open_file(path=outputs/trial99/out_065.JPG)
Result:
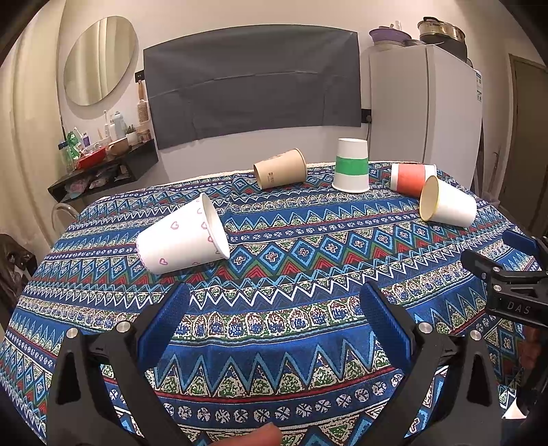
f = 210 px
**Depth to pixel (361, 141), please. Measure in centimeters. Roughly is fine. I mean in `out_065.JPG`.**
Around 32 centimeters

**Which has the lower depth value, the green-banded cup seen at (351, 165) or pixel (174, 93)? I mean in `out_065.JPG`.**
The green-banded cup seen at (351, 165)

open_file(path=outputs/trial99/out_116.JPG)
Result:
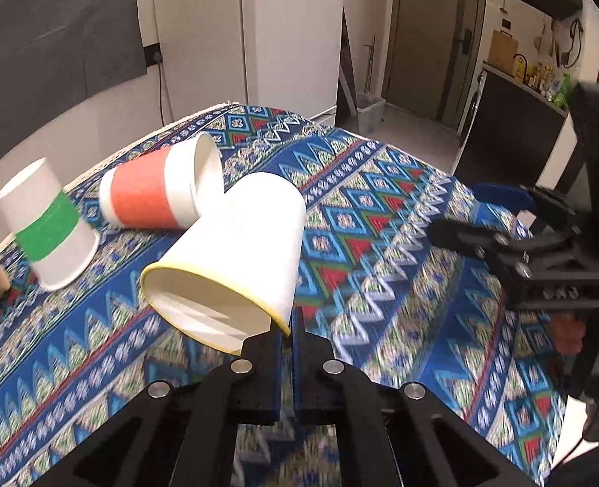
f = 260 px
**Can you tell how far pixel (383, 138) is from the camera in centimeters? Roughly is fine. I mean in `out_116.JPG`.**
Around 198 centimeters

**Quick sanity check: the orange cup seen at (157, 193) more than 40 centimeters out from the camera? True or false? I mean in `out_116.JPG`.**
False

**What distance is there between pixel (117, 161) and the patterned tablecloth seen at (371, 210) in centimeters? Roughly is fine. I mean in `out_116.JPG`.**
Around 32 centimeters

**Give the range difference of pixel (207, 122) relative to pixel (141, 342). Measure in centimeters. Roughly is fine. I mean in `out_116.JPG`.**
Around 18 centimeters

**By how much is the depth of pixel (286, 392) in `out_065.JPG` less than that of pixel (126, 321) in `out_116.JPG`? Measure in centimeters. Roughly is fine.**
3 centimeters

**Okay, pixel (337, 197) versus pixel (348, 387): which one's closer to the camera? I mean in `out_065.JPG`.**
Pixel (348, 387)

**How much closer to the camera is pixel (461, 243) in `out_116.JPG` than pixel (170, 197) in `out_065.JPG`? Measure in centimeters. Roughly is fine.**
29 centimeters

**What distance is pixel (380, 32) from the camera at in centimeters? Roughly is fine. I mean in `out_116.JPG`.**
Around 187 centimeters

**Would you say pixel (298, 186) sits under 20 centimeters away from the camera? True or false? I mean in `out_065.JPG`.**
False

